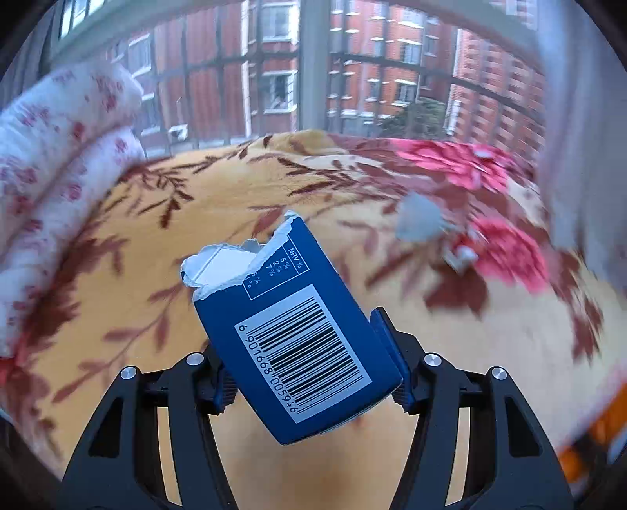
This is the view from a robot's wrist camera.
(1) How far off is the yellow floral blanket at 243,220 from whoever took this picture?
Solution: 31.7cm from the camera.
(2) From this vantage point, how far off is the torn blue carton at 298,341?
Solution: The depth is 7.6cm.
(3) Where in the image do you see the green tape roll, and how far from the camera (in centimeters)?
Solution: There isn't a green tape roll in this view.
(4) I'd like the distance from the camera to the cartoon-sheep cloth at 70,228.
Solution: I can't answer that: there isn't a cartoon-sheep cloth in the photo.
